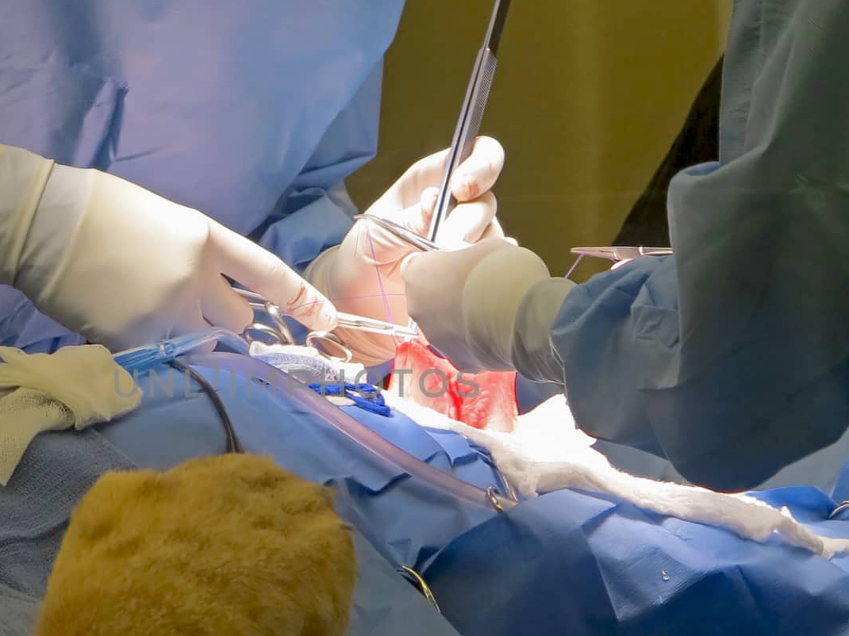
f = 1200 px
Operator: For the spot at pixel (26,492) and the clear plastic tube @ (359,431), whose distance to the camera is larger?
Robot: clear plastic tube @ (359,431)
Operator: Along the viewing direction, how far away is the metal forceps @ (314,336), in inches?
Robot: 31.7
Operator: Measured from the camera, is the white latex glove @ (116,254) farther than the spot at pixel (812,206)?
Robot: yes
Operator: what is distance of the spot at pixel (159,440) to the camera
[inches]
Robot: 23.9
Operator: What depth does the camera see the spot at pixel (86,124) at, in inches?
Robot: 31.5
